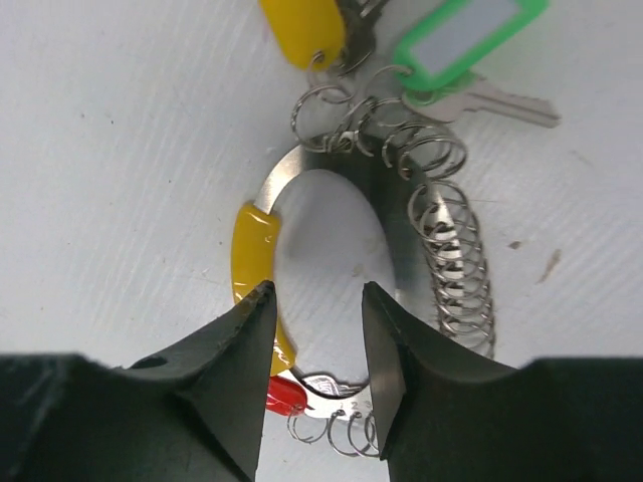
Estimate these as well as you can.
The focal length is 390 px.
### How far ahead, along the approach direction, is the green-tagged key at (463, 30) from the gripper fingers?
4.2 cm

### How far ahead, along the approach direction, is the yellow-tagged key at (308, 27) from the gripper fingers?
5.1 cm

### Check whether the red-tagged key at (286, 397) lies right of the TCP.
no

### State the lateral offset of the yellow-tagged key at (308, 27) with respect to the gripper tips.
0.3 cm left

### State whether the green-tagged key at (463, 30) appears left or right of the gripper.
right

